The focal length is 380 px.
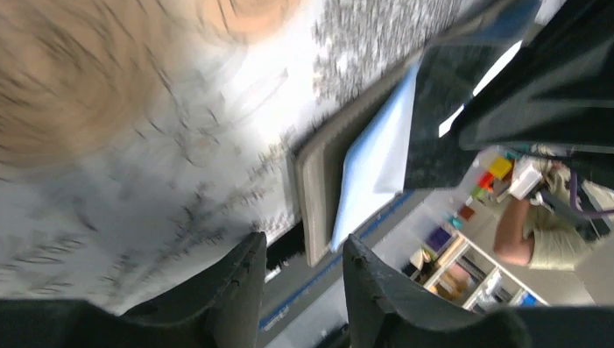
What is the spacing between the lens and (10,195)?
0.212ft

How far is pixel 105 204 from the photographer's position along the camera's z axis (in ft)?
0.268

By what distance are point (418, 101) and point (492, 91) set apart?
0.037 m

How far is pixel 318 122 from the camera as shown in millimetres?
127

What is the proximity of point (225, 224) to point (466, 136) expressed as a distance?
0.123 meters

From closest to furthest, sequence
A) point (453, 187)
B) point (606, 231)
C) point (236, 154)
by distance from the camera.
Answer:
point (236, 154) → point (453, 187) → point (606, 231)

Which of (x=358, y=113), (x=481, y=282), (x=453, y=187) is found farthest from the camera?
(x=481, y=282)

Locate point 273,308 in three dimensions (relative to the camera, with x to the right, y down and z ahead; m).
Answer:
(-0.021, 0.085, 0.234)

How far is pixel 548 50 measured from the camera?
0.161m

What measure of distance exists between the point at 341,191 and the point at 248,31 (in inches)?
3.95

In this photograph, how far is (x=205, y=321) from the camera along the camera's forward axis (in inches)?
2.54

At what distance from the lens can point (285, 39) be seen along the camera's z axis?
91 mm

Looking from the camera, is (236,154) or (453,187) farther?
(453,187)

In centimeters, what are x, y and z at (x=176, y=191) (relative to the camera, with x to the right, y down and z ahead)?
(-3.4, 0.5, 9.6)

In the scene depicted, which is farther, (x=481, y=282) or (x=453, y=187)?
(x=481, y=282)

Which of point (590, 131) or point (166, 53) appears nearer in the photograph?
point (166, 53)

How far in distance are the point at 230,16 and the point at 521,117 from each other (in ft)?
0.500

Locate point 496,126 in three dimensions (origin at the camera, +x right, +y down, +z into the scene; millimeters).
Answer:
(89, -22, 179)

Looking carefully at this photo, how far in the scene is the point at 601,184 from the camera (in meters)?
0.313

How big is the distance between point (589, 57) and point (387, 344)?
15.5 cm

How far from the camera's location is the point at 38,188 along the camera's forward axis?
0.068 meters

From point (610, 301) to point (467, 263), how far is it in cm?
361.5

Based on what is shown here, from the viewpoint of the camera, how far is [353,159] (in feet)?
0.482
